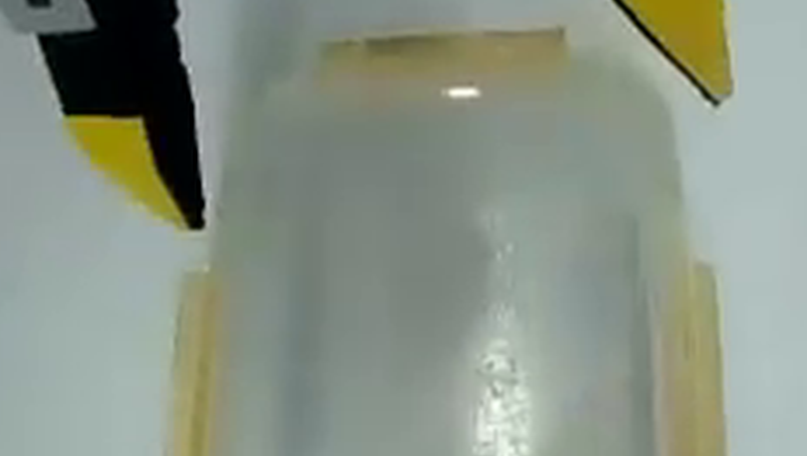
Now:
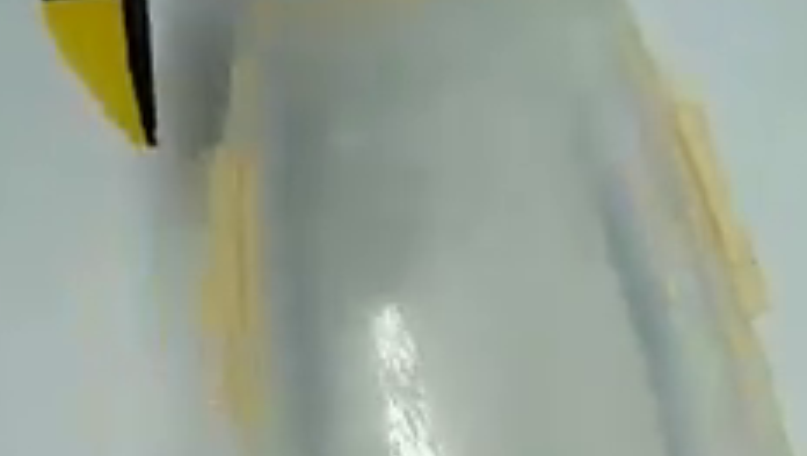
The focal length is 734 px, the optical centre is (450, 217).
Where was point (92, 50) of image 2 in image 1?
moved
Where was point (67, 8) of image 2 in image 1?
moved
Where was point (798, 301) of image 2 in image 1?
[799, 168]
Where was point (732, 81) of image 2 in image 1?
out of view
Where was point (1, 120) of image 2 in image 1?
hidden
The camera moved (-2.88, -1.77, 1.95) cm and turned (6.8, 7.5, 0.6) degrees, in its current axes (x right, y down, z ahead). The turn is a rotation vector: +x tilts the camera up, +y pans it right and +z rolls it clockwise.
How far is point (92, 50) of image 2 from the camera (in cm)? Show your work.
Match in image 1: it moved, so can't triangulate
Estimated depth ≈ 16.2 cm
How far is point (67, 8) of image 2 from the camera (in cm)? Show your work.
Match in image 1: it moved, so can't triangulate
Estimated depth ≈ 15.4 cm
